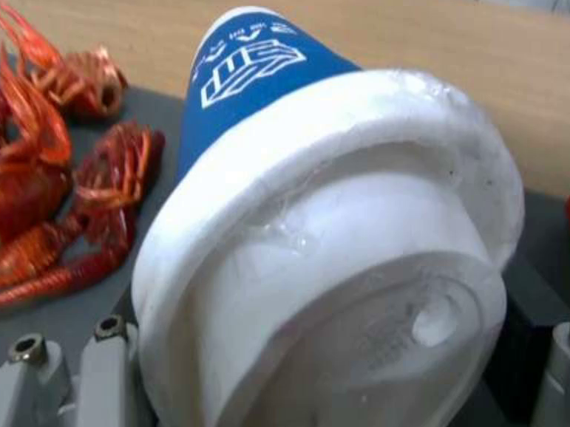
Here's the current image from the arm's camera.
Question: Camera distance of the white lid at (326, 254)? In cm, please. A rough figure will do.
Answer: 6

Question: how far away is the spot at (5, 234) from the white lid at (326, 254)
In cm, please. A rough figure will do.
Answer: 15

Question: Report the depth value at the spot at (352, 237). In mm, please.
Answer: 64

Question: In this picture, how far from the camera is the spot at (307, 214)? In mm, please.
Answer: 65

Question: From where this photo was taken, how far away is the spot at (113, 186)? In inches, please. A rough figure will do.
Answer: 7

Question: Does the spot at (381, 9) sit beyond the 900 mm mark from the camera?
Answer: no

